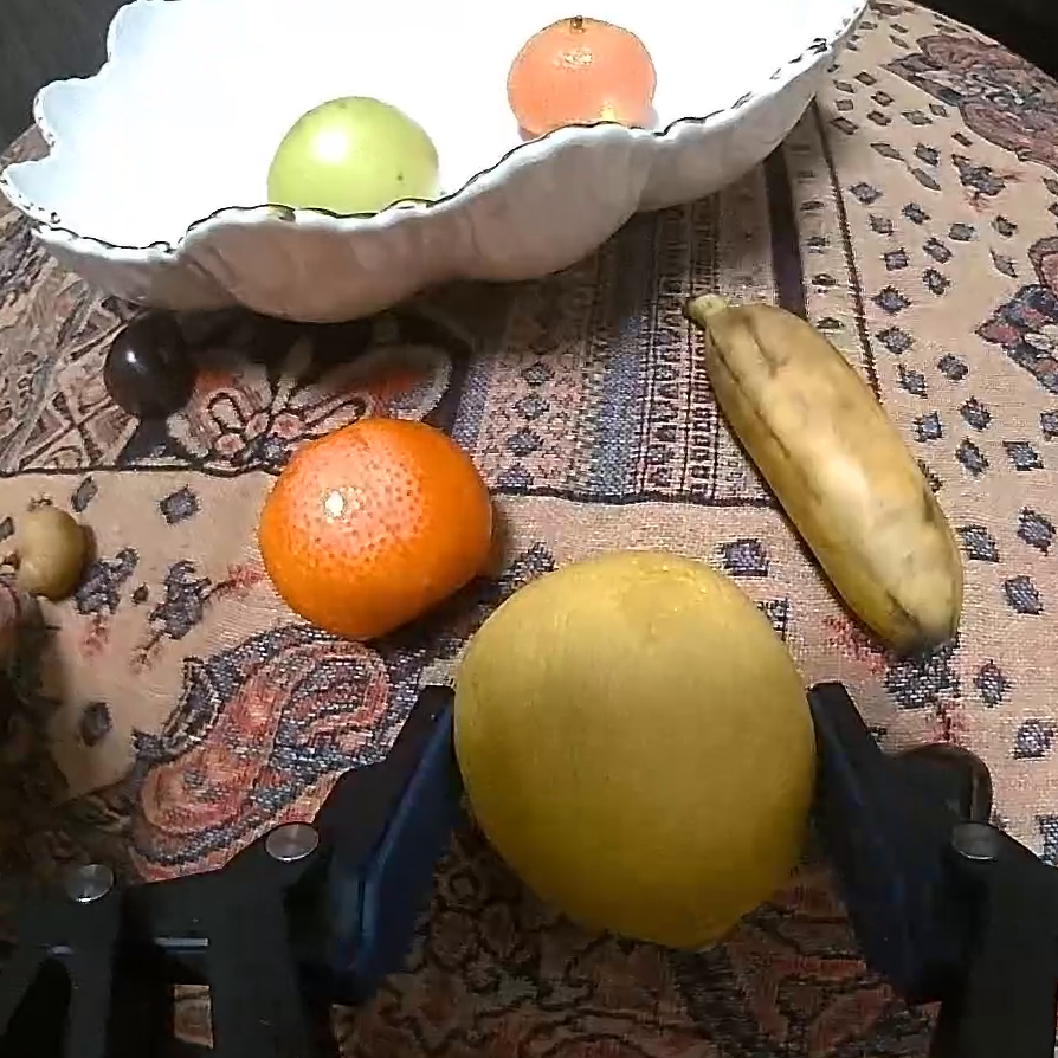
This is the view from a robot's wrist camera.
estimated width of the banana (inches) ... 1.1
depth to the yellow pear-like fruit near column 633, row 747 (inches) ... 3.6
est. distance the small tan fruit near column 51, row 548 to the banana near column 840, row 469 (inches) ... 7.4
